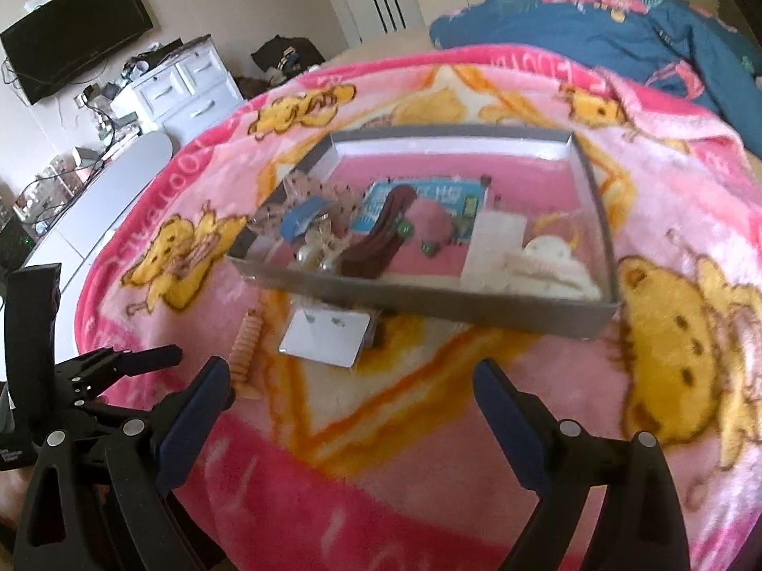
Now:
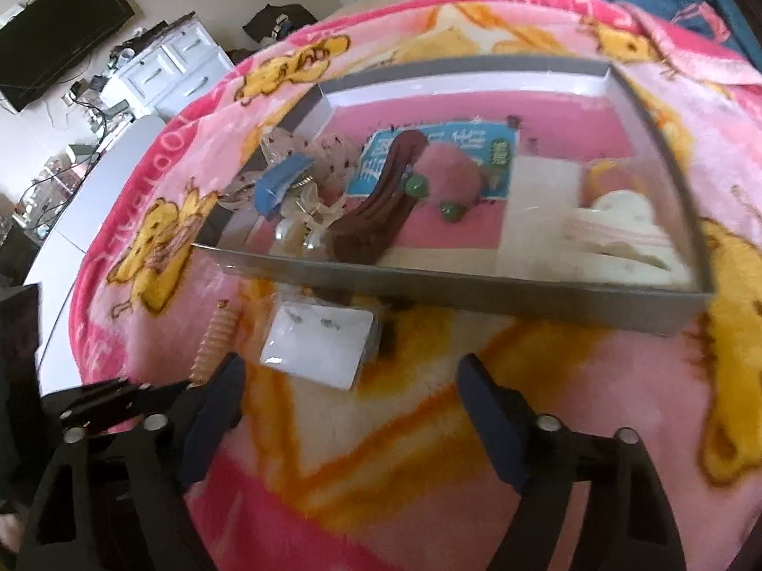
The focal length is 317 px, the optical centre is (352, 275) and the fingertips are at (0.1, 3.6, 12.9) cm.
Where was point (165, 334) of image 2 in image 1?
[188, 330]
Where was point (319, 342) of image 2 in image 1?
[329, 335]
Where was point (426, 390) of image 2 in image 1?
[406, 369]
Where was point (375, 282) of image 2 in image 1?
[371, 294]
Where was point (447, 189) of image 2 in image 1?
[427, 233]
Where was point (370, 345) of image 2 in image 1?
[367, 337]
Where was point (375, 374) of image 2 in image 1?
[369, 358]
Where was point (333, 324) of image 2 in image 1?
[340, 322]
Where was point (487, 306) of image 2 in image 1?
[451, 314]
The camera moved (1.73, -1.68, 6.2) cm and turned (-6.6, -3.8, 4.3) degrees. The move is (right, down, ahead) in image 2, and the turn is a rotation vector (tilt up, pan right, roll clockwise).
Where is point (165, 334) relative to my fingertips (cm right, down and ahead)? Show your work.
In image 1: (188, 330)
Lens distortion: too large to triangulate
Estimated depth: about 22.3 cm
Right of the camera: about -15.2 cm
Down from the camera: about 4.8 cm
Offset = (right, down, depth) - fingertips = (-15.2, 4.8, 22.3) - (0.1, 3.6, 12.9) = (-15.3, 1.2, 9.4) cm
Between the fingers? no
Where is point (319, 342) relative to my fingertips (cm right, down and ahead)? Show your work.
In image 1: (329, 335)
Lens distortion: small
Corrected for the turn = (329, 335) rotated by (6.6, 3.8, -4.3) degrees = (353, 298)
Parallax in y = 298 - 342 = -44 px
Pixels from centre = 298 - 275 = 23 px
Depth = (focal length * move down - pixels from centre * move ahead) / parallax = (317 * (-1.68) - 23 * 6.2) / (-44) = (-532.56 - 142.6) / (-44) = -675.16 / (-44) = 15.3 cm
Right of the camera = (x - centre x) * depth / focal length = (319 - 352) * 15.3 / 317 = -1.6 cm
Down from the camera = (y - centre y) * depth / focal length = (342 - 275) * 15.3 / 317 = 3.2 cm
Offset = (right, down, depth) - fingertips = (-1.6, 3.2, 15.3) - (0.1, 3.6, 12.9) = (-1.7, -0.4, 2.4) cm
Between the fingers? no
